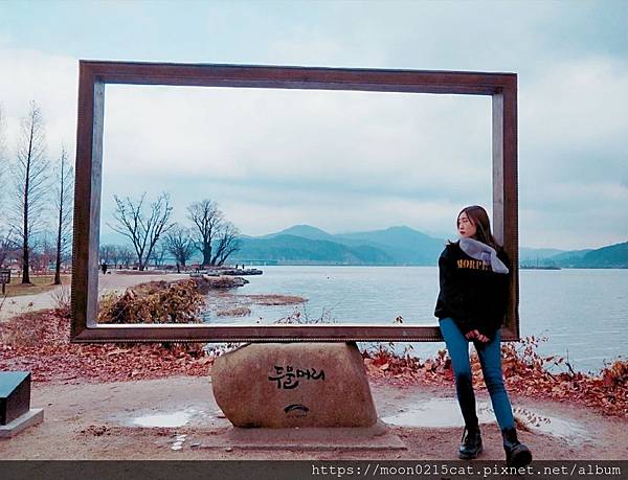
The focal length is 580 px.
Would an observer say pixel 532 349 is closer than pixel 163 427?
No

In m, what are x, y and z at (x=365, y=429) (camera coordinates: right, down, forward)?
(0.36, 1.33, 4.08)

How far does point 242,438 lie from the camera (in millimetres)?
3969

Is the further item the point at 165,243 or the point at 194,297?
the point at 194,297

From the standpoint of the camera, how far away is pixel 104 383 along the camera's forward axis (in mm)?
6352

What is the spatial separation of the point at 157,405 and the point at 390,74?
350 centimetres

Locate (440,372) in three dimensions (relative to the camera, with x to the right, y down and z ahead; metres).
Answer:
(1.55, 1.63, 7.16)

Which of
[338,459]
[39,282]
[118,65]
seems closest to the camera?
[338,459]

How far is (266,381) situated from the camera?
4070 mm

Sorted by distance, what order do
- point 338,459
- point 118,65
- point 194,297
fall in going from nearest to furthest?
1. point 338,459
2. point 118,65
3. point 194,297

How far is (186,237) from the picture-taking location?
5.04m

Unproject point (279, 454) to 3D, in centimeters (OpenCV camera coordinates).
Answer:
(-22, 137, 372)

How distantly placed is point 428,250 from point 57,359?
540 centimetres

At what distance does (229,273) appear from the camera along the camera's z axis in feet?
16.8

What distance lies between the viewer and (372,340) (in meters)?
4.19

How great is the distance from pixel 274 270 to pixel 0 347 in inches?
213

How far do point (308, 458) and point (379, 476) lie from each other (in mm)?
498

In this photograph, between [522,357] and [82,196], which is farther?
[522,357]

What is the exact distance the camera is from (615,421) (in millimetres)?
4848

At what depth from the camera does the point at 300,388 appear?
408cm

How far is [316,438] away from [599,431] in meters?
2.29

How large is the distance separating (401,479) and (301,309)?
94.5 inches

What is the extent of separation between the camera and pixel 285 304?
5.13 meters
